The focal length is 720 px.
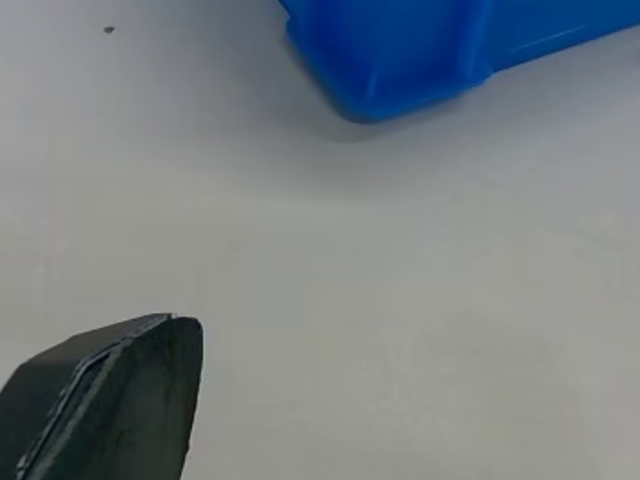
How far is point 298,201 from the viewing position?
0.628 ft

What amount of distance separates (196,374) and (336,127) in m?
0.12

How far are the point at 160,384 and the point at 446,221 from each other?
0.381ft

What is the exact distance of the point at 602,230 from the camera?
0.617 feet

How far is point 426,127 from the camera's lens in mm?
211

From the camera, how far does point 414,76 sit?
21.3 cm

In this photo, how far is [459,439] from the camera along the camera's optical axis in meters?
0.15

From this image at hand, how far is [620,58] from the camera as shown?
0.772 feet

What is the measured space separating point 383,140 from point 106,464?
0.500ft

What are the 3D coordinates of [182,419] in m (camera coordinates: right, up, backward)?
(-0.018, -0.024, -0.095)

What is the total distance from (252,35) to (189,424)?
16.6 cm

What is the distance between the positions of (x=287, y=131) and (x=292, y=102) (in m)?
0.01

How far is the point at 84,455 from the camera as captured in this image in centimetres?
6.5

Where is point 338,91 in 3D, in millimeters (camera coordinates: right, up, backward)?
(6, 42, -210)

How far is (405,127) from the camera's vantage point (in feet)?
0.69

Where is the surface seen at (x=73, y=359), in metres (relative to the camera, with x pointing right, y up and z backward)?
(-0.025, -0.013, -0.077)

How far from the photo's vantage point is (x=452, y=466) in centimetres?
14.3

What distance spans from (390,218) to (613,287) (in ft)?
0.20
